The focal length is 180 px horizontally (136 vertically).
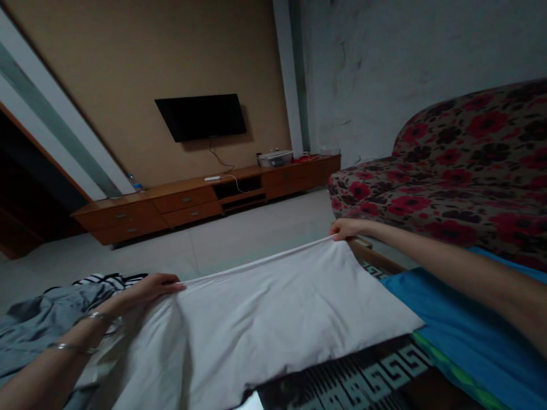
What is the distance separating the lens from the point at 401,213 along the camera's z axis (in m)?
0.84

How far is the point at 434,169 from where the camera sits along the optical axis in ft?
3.84

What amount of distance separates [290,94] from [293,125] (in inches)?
14.72

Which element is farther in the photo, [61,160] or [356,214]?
[61,160]

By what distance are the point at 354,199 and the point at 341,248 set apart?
712 mm

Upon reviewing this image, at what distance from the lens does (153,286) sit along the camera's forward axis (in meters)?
0.34

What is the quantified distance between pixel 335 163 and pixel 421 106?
2.884 ft

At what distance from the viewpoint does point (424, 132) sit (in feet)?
3.80

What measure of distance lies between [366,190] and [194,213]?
1.44m

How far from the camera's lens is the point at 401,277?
401mm

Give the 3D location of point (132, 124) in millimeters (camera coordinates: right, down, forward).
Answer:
(-1198, -900, 1487)

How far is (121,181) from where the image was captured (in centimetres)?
156.8

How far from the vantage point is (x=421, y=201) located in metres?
0.83

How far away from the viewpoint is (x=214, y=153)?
6.221ft

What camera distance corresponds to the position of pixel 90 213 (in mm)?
1381

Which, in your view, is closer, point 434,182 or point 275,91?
point 434,182

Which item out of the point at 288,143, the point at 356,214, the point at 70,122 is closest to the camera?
the point at 356,214

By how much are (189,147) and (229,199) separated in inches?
31.63

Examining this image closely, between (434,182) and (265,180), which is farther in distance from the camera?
(265,180)

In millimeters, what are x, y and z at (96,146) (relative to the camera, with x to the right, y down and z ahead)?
(-1428, -624, 1393)

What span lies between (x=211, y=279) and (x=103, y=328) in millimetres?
194

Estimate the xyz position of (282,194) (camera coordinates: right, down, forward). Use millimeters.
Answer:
(90, -159, 1999)

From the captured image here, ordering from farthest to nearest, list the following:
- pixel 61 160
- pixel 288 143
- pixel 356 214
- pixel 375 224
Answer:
1. pixel 288 143
2. pixel 61 160
3. pixel 356 214
4. pixel 375 224
